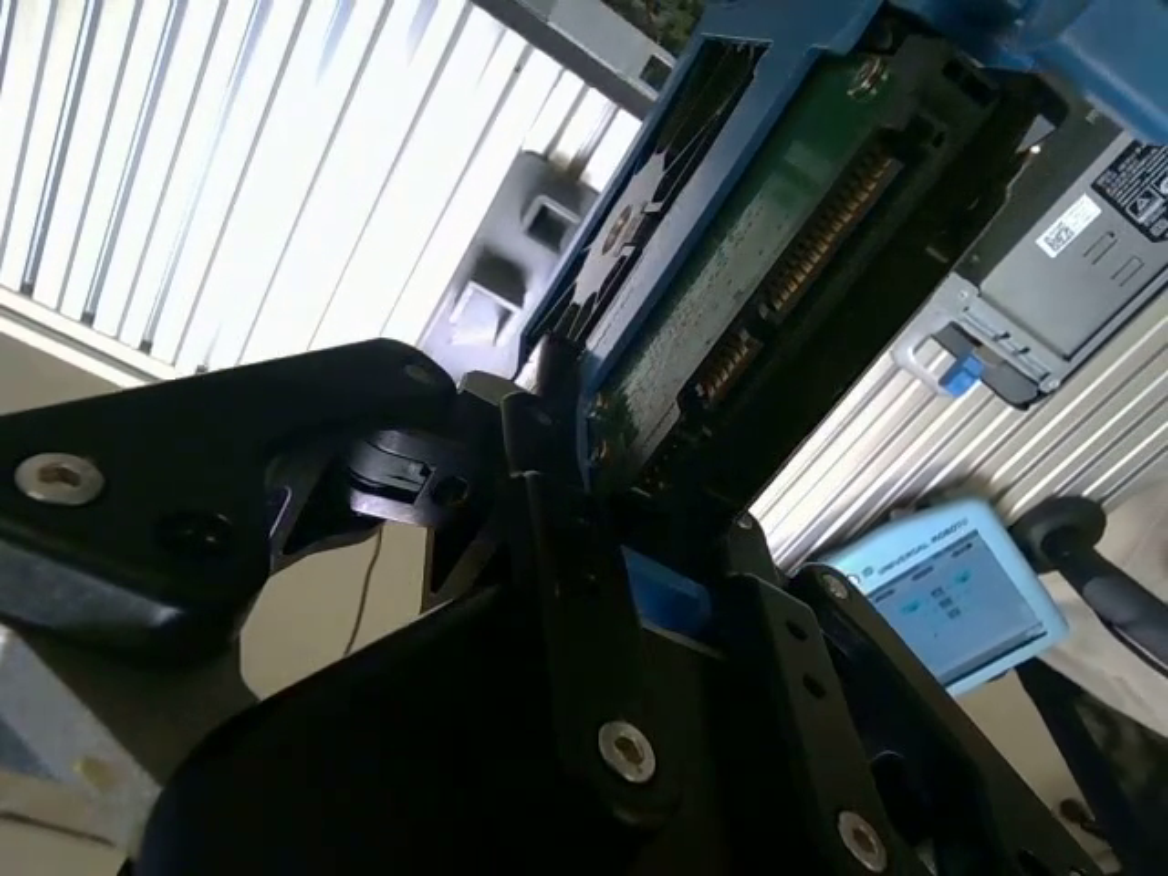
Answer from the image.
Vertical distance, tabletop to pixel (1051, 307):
16.2 centimeters.
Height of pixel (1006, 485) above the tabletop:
0.0 centimeters.
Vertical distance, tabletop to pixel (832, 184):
38.0 centimeters.
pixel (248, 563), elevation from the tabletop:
42.7 centimeters.
